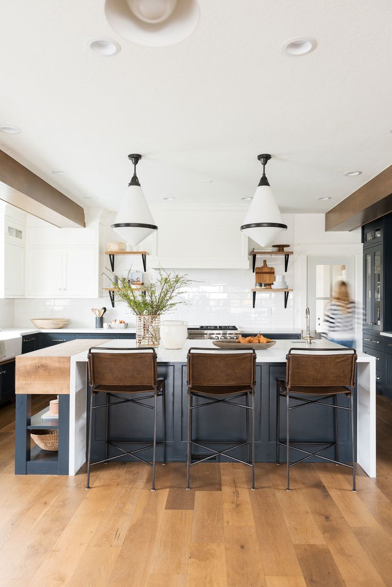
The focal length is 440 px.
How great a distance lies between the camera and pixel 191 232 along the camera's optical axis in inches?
240

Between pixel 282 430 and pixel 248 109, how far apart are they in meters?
2.45

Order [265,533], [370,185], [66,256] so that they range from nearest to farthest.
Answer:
1. [265,533]
2. [370,185]
3. [66,256]

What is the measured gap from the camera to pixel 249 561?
2.19 meters

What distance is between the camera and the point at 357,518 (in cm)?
264

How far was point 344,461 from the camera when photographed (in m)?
3.51

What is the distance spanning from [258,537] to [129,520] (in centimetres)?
77

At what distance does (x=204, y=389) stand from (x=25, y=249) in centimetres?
436

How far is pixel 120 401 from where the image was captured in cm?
349

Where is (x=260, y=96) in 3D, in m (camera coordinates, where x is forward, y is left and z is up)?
(2.83, -0.42, 1.28)

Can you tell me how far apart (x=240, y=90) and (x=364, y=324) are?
4666mm

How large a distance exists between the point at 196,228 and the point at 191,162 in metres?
1.92

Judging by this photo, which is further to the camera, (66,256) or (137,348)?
(66,256)

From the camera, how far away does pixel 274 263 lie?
6.55m

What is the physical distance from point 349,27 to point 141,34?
3.31 ft

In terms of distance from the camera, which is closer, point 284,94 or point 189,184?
point 284,94

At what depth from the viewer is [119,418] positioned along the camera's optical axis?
11.5 ft

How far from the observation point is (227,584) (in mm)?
2012

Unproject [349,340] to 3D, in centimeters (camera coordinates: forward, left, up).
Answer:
(677, -239, -73)

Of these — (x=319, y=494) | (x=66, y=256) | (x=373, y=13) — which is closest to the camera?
(x=373, y=13)

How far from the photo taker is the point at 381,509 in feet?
9.03

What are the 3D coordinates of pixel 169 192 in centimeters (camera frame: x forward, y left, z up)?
(535, 32, 124)
